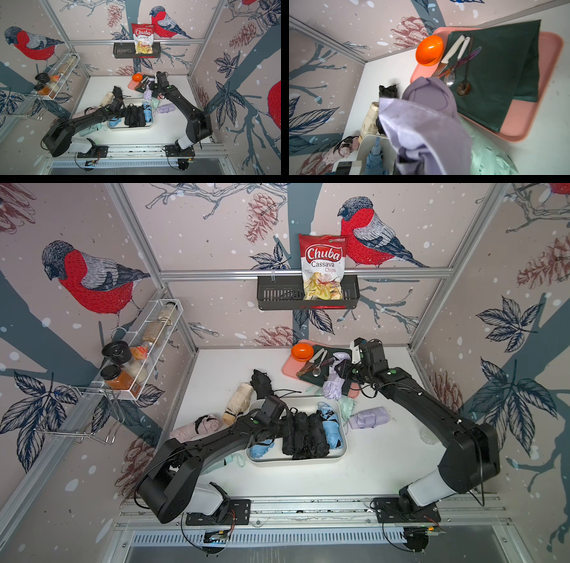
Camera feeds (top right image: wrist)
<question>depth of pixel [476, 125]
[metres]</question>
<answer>0.264 m</answer>
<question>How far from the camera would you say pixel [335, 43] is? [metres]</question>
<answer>0.575 m</answer>
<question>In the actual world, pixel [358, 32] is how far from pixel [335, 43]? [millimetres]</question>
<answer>194 mm</answer>
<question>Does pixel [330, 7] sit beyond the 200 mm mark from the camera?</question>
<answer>Yes</answer>
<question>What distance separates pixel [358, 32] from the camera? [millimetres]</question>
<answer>511 mm</answer>
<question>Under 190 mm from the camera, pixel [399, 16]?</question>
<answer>No</answer>
